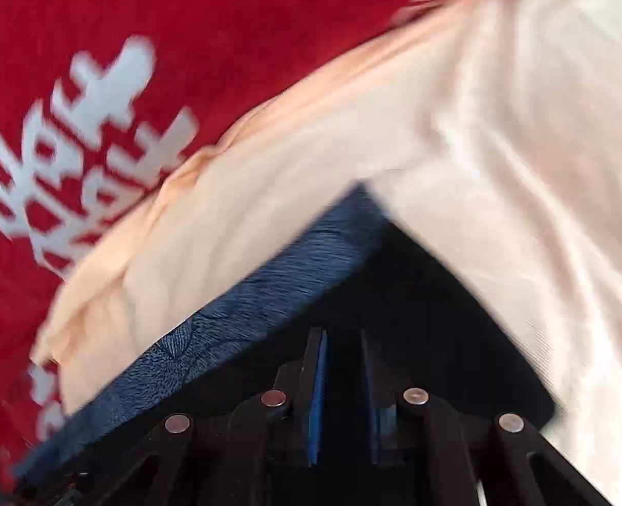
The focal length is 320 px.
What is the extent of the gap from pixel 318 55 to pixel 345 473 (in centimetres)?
24.4

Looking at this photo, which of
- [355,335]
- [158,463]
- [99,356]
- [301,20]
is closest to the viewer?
[158,463]

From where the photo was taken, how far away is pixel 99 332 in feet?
0.69

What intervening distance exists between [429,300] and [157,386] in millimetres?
147

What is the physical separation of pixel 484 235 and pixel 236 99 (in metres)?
0.17

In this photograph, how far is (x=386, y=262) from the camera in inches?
5.49

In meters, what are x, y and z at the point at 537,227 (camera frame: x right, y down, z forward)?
(0.117, -0.014, 0.132)

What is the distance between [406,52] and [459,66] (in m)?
0.04

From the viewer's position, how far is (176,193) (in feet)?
0.71

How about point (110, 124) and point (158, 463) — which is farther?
point (110, 124)

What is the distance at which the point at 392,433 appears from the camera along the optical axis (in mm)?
66

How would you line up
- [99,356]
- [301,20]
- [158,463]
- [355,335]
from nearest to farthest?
[158,463], [355,335], [301,20], [99,356]

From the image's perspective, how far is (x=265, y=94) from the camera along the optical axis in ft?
0.65

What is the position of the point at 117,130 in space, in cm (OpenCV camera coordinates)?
(-12.3, -7.6, 16.0)

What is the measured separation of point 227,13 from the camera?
0.470 ft

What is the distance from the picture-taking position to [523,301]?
122 mm

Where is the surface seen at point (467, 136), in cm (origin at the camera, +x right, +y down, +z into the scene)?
(9.1, -7.0, 16.0)

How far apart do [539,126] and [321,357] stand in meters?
0.19

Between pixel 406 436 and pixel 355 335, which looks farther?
pixel 355 335

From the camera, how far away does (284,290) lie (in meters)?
0.15

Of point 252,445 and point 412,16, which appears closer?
point 252,445

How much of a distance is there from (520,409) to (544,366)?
0.03 metres

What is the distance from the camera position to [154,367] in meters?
0.15
